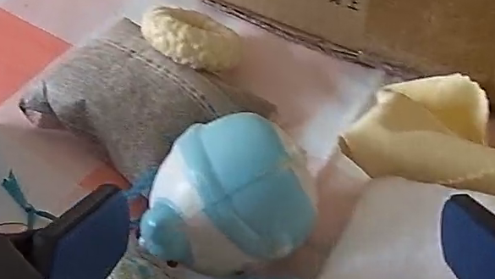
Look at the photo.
Q: To reach the round blue-and-white soft toy, which vertical direction in the picture must the yellow cloth at pixel (422, 131) travel?
A: down
Q: Would a 8 cm gap between the fingers be too small for the round blue-and-white soft toy?
A: nope
Q: The round blue-and-white soft toy stays where it is. Does the yellow cloth at pixel (422, 131) need to be moved left or right to reach it?
A: left
